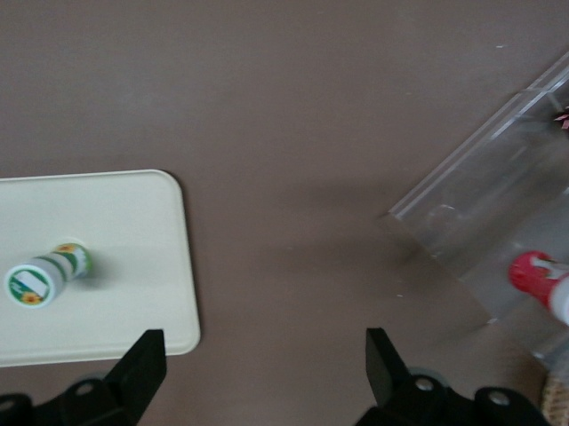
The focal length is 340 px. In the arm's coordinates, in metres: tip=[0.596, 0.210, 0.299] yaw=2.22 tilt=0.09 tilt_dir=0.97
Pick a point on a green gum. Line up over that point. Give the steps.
Green gum: pixel (46, 274)
Spot straight below the gripper: (275, 203)
Offset right in the picture ≈ -0.258 m
Offset up in the picture ≈ -0.058 m
Picture right, in the arm's axes = (cos(yaw), sin(yaw)) = (cos(2.22), sin(2.22)) = (-0.605, 0.797)
Picture up, in the arm's axes = (-sin(yaw), cos(yaw)) = (-0.797, -0.605)
Move = offset right × picture right + offset up × picture up = -0.258 × (-0.605, 0.797) + (-0.058) × (-0.797, -0.605) = (0.202, -0.171) m
Goal = tip + move = (0.596, 0.210) + (0.202, -0.171) = (0.798, 0.039) m
Length of the move = √(0.202² + (-0.171)²) = 0.265 m
Lined up before the move (within 0.02 m)? 0.265 ≥ 0.02, so no
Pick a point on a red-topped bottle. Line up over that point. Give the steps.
Red-topped bottle: pixel (533, 276)
Spot straight below the gripper: (275, 203)
Offset right in the picture ≈ 0.272 m
Offset up in the picture ≈ -0.062 m
Picture right, in the arm's axes = (cos(yaw), sin(yaw)) = (cos(2.22), sin(2.22)) = (-0.605, 0.797)
Picture up, in the arm's axes = (-sin(yaw), cos(yaw)) = (-0.797, -0.605)
Move = offset right × picture right + offset up × picture up = 0.272 × (-0.605, 0.797) + (-0.062) × (-0.797, -0.605) = (-0.115, 0.254) m
Goal = tip + move = (0.596, 0.210) + (-0.115, 0.254) = (0.481, 0.464) m
Length of the move = √((-0.115)² + 0.254²) = 0.279 m
Lined up before the move (within 0.02 m)? 0.279 ≥ 0.02, so no
